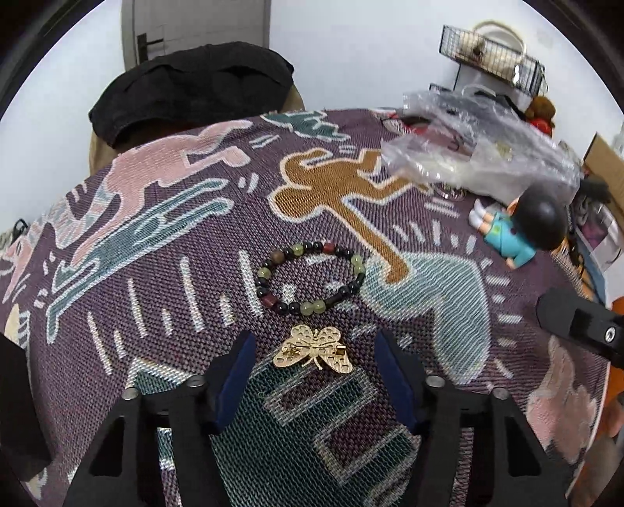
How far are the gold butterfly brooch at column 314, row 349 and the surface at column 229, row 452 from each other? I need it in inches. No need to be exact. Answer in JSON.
{"estimate_in": 3}
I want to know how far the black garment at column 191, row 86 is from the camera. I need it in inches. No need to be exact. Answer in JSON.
{"estimate_in": 14}
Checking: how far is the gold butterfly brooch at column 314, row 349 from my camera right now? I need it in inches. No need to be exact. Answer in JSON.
{"estimate_in": 5}
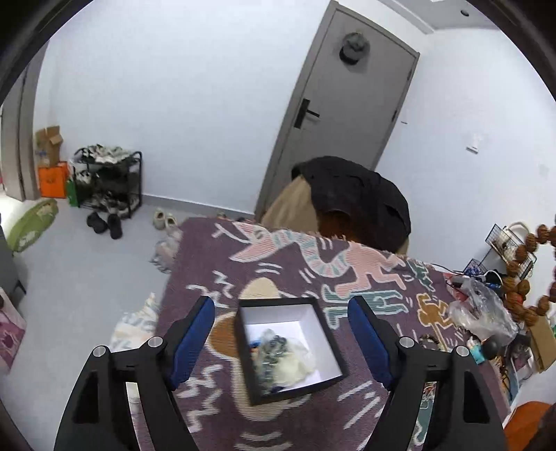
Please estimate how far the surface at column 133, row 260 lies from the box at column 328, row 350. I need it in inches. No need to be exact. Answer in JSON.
{"estimate_in": 53}
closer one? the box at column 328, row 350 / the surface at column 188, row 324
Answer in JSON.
{"estimate": "surface at column 188, row 324"}
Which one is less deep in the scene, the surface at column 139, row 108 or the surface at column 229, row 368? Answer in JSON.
{"estimate": "surface at column 229, row 368"}
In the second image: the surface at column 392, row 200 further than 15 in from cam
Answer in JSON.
{"estimate": true}
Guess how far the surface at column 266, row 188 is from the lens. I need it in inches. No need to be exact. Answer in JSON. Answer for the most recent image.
{"estimate_in": 67}
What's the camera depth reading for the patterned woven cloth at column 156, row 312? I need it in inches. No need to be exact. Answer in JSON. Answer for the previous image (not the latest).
{"estimate_in": 5}
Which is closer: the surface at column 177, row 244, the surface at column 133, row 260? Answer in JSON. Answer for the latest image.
{"estimate": "surface at column 177, row 244"}
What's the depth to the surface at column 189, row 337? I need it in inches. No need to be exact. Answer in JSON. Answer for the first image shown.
{"estimate_in": 5}
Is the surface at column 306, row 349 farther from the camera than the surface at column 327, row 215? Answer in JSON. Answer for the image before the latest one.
{"estimate": false}
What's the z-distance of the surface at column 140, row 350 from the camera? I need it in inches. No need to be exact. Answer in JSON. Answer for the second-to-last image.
{"estimate_in": 5}
